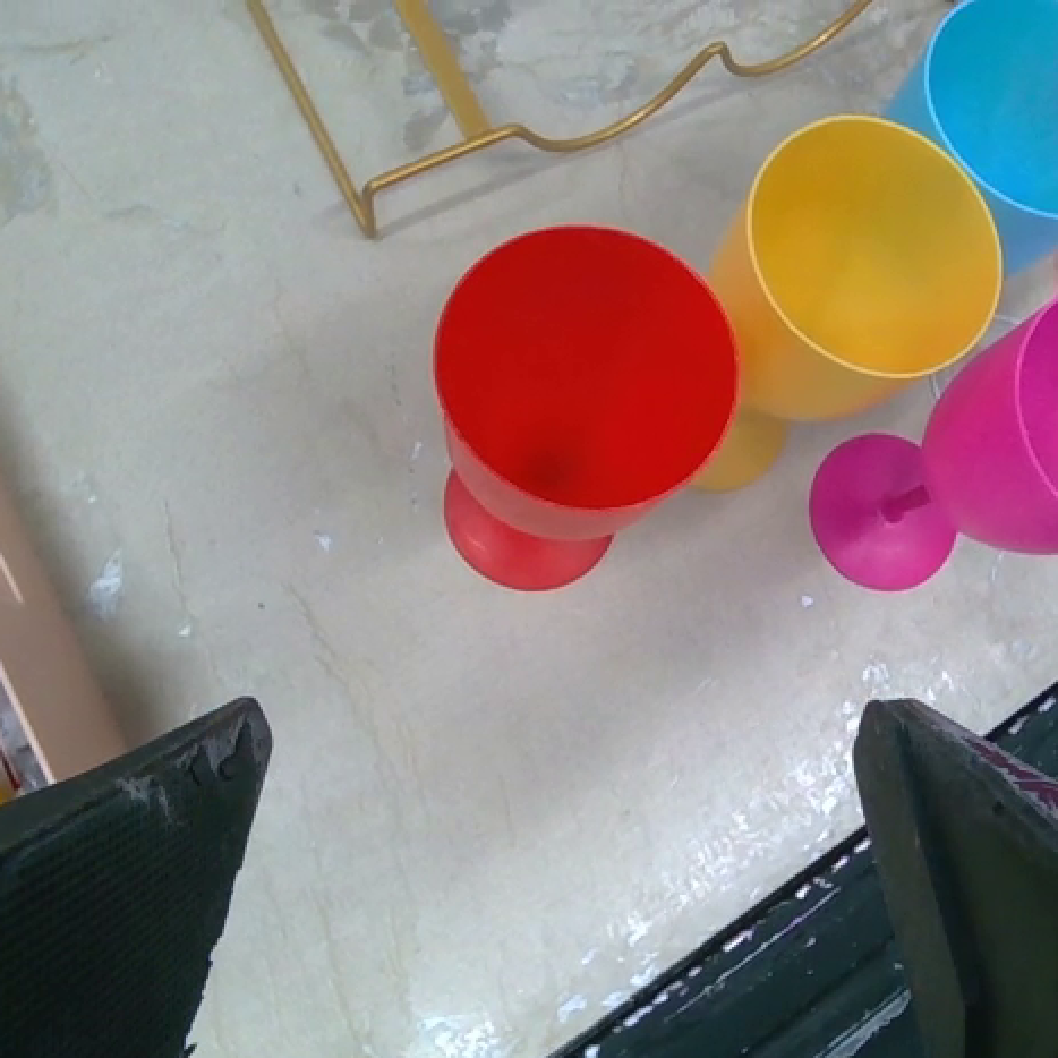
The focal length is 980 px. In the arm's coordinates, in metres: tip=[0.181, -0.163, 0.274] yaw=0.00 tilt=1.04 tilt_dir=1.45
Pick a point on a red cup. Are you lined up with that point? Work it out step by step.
Red cup: pixel (581, 350)
Going straight down, the gripper lands at: (481, 739)
Offset right in the image ≈ 0.021 m
Offset up in the image ≈ 0.123 m
Image right, in the arm's axes = (cos(yaw), sin(yaw)) = (cos(0.00), sin(0.00)) = (1.000, 0.000)
Image up, in the arm's axes = (-sin(yaw), cos(yaw)) = (0.000, 1.000)
Move = offset right × image right + offset up × image up = 0.021 × (1.000, 0.000) + 0.123 × (0.000, 1.000) = (0.021, 0.123) m
Target = tip + move = (0.181, -0.163) + (0.021, 0.123) = (0.202, -0.040) m
Distance to move = √(0.021² + 0.123²) = 0.125 m
Lined up (within 0.02 m)? 0.125 ≥ 0.02, so no
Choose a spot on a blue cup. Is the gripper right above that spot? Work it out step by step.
Blue cup: pixel (1029, 96)
Going straight down, the gripper lands at: (481, 739)
Offset right in the image ≈ 0.179 m
Offset up in the image ≈ 0.226 m
Image right, in the arm's axes = (cos(yaw), sin(yaw)) = (cos(0.00), sin(0.00)) = (1.000, 0.000)
Image up, in the arm's axes = (-sin(yaw), cos(yaw)) = (0.000, 1.000)
Move = offset right × image right + offset up × image up = 0.179 × (1.000, 0.000) + 0.226 × (0.000, 1.000) = (0.179, 0.226) m
Target = tip + move = (0.181, -0.163) + (0.179, 0.226) = (0.360, 0.063) m
Distance to move = √(0.179² + 0.226²) = 0.288 m
Lined up (within 0.02 m)? 0.288 ≥ 0.02, so no
